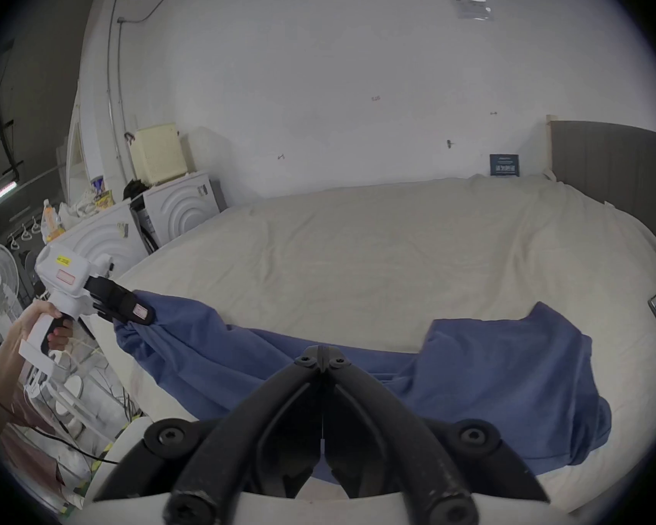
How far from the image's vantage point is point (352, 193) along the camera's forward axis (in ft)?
3.067

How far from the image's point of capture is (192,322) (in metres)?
0.272

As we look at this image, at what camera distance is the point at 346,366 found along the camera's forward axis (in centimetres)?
8.6

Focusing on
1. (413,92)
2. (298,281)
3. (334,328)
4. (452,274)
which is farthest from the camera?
(413,92)

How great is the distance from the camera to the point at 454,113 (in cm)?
79.5

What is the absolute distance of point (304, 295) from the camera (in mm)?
369

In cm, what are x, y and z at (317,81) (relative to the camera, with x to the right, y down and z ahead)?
(-5.3, -99.9, 93.4)

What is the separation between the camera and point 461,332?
20.7cm

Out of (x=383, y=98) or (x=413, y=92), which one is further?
(x=383, y=98)

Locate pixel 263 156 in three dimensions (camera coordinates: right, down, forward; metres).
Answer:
(-0.425, -0.699, 1.293)

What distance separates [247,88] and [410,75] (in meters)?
1.010

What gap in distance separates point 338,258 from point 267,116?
3.950 ft

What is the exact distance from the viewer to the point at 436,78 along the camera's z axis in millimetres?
727

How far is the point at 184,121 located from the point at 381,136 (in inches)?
65.10

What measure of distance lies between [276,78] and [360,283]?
4.418 ft

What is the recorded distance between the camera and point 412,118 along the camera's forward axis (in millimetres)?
888

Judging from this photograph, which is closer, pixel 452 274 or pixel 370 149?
pixel 452 274

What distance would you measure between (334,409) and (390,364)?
0.148 metres

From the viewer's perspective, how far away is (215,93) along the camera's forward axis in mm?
1135

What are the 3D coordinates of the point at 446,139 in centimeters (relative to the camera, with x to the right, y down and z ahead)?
(60.5, -61.3, 88.0)

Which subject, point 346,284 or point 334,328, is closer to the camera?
point 334,328

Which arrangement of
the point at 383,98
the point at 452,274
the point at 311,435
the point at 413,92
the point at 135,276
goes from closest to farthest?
the point at 311,435
the point at 452,274
the point at 135,276
the point at 413,92
the point at 383,98

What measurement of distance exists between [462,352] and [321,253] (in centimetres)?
35.6
